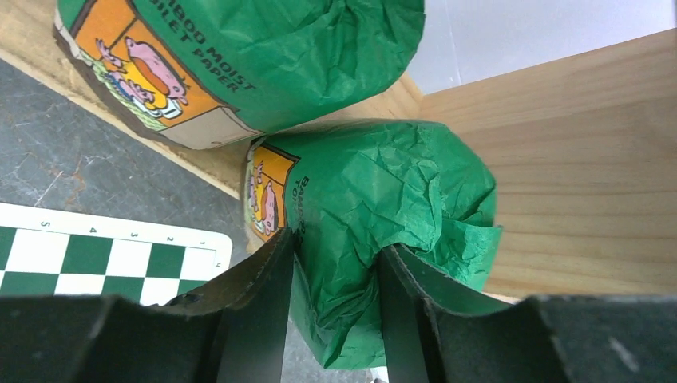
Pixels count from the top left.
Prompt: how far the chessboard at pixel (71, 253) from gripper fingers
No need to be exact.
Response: 31 centimetres.

